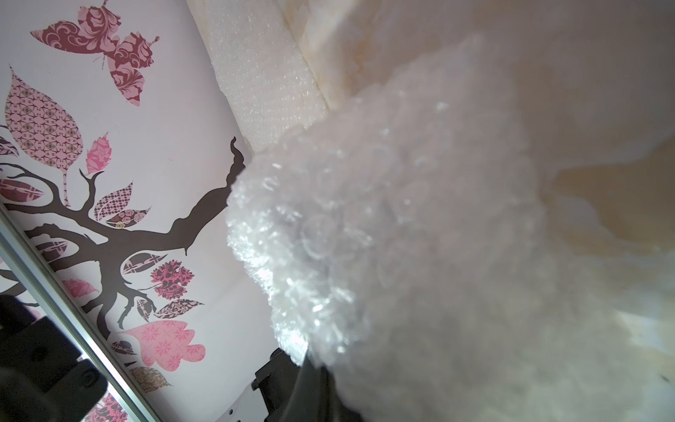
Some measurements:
**Question:** Tell me if the spot at pixel (203, 334) is farther away than the spot at pixel (599, 44).
[a] No
[b] Yes
**Answer:** [b] Yes

**Question:** How far away from the viewer does the spot at pixel (578, 105) sit?
[a] 4 cm
[b] 7 cm
**Answer:** [b] 7 cm

**Question:** which is deeper the spot at pixel (539, 37) or the spot at pixel (110, 178)
[a] the spot at pixel (539, 37)
[b] the spot at pixel (110, 178)
**Answer:** [b] the spot at pixel (110, 178)

**Question:** Give me the depth of the spot at pixel (182, 221).
[a] 56 cm
[b] 106 cm
**Answer:** [a] 56 cm

**Question:** Quick one: depth of the spot at pixel (559, 122)?
[a] 36 cm
[b] 16 cm
[c] 78 cm
[d] 7 cm
**Answer:** [d] 7 cm

**Question:** What is the distance between the spot at pixel (539, 37) and the spot at pixel (203, 334), measured point to point?
[a] 74 cm
[b] 38 cm
[c] 142 cm
**Answer:** [a] 74 cm

**Question:** how far is the spot at pixel (599, 44) from the spot at pixel (110, 178) in real life
[a] 68 cm
[b] 160 cm
[c] 104 cm
**Answer:** [a] 68 cm

**Question:** Tell me the distance between the spot at pixel (578, 105) and the spot at pixel (182, 221).
[a] 38 cm
[b] 64 cm
**Answer:** [b] 64 cm

